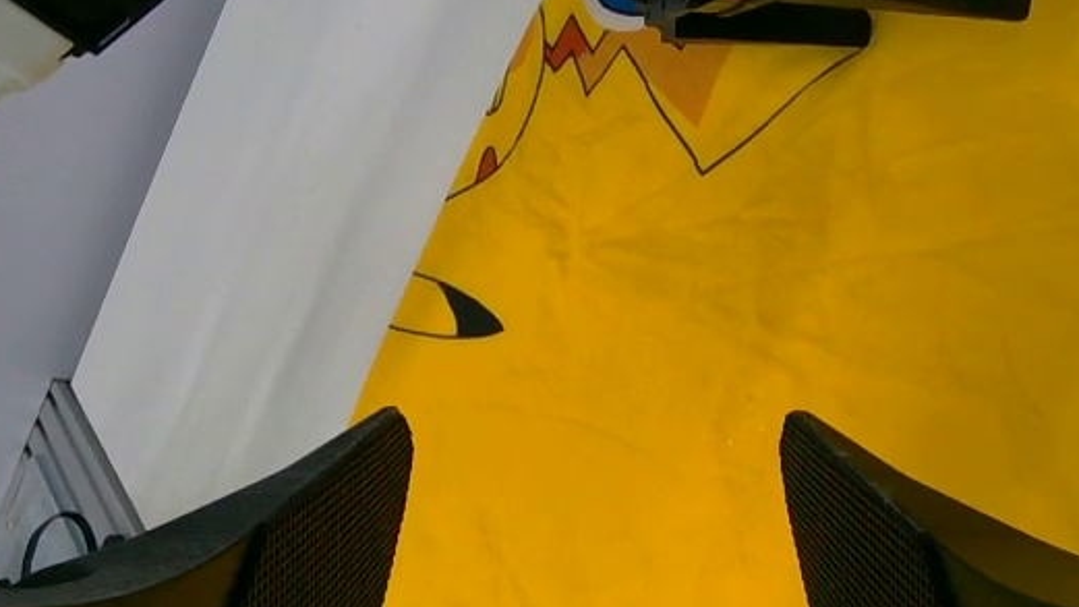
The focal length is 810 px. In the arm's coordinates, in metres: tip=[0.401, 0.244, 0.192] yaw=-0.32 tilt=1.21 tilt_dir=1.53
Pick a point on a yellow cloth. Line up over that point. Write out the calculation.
Yellow cloth: at (978, 247)
Going straight down, the gripper lands at: (877, 479)
Error right in the image ≈ 0.041 m
Error up in the image ≈ 0.074 m
Image right, in the arm's axes = (cos(yaw), sin(yaw)) = (cos(-0.32), sin(-0.32)) = (0.949, -0.315)
Image up, in the arm's axes = (-sin(yaw), cos(yaw)) = (0.315, 0.949)
Move = error right × image right + error up × image up = 0.041 × (0.949, -0.315) + 0.074 × (0.315, 0.949) = (0.062, 0.057) m
Goal = tip + move = (0.401, 0.244) + (0.062, 0.057) = (0.463, 0.301) m
Distance to move = √(0.062² + 0.057²) = 0.084 m
Already lined up (within 0.02 m)? 0.084 ≥ 0.02, so no
